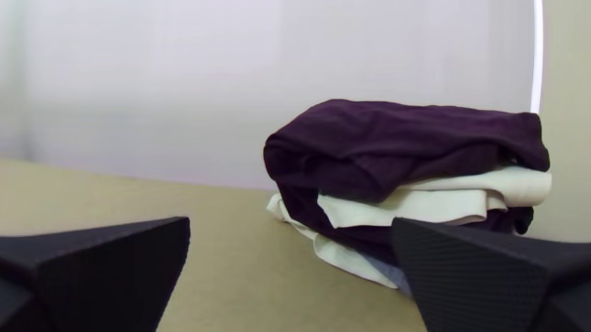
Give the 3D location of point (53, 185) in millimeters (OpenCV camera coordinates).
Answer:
(-479, 47, 488)

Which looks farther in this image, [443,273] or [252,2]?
[252,2]

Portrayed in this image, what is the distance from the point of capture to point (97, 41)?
0.594m

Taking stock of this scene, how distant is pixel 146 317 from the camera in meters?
0.072

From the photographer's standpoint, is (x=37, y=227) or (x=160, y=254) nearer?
(x=160, y=254)

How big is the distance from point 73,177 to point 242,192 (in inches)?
14.60

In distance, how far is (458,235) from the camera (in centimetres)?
6.9

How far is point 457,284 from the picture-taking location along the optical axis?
0.221 feet

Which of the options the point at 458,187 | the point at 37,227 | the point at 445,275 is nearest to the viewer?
the point at 445,275

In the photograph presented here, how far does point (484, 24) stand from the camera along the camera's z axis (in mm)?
546

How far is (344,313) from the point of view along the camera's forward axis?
0.268m

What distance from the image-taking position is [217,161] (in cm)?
65.6

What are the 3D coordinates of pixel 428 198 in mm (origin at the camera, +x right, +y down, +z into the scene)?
(119, 31, 266)

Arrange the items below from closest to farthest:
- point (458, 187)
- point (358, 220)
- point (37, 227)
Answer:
point (458, 187), point (358, 220), point (37, 227)

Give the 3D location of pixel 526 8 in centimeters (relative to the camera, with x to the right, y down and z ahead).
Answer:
(54.9, -36.1, 52.3)

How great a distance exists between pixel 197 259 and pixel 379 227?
0.673ft

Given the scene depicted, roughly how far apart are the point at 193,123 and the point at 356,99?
1.121ft

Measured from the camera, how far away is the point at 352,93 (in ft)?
1.994

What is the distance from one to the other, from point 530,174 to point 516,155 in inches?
0.83

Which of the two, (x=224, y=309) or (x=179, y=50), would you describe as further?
(x=179, y=50)

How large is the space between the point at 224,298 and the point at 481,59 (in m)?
0.659

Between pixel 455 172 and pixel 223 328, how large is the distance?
24.2cm

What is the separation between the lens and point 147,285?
7.4 cm
